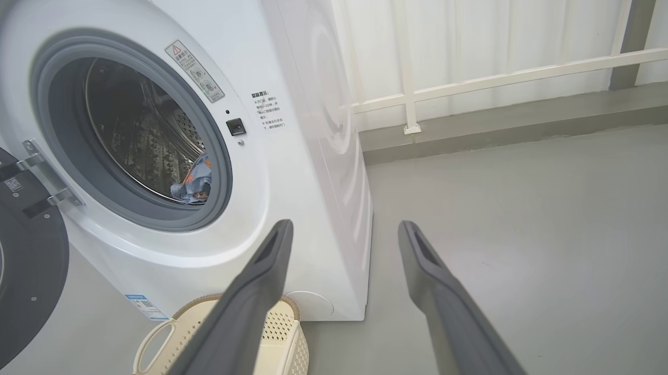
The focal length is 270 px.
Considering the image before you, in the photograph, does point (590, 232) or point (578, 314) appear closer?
point (578, 314)

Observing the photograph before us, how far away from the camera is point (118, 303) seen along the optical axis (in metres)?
0.837

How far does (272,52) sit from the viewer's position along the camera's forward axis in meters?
0.305

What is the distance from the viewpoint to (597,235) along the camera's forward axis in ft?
2.004

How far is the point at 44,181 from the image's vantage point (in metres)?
0.468

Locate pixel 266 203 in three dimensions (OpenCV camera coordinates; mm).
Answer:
(-108, 26, 419)

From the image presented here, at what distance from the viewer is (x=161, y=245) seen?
54.0 cm

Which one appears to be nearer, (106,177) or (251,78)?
(251,78)

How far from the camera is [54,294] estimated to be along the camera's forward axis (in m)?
0.468

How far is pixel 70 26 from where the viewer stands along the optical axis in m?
0.340

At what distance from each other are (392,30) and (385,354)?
3.832 ft

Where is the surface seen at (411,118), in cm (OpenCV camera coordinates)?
(35.5, -32.1, 125.0)

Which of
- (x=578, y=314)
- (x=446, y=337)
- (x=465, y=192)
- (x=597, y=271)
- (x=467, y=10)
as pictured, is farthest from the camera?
(x=467, y=10)

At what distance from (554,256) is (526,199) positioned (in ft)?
0.768

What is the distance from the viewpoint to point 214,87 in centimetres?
35.4

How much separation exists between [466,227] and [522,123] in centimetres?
62.0

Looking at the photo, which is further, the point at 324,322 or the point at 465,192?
the point at 465,192

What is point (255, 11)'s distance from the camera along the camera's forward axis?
0.285 metres

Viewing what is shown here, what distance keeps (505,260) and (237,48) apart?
2.286ft

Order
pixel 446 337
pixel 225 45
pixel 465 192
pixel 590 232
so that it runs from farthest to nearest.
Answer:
pixel 465 192
pixel 590 232
pixel 225 45
pixel 446 337

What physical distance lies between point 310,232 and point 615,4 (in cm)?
139.4

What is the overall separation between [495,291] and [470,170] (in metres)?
0.549

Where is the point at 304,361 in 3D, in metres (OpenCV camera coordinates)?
(-0.056, 0.327, 0.473)
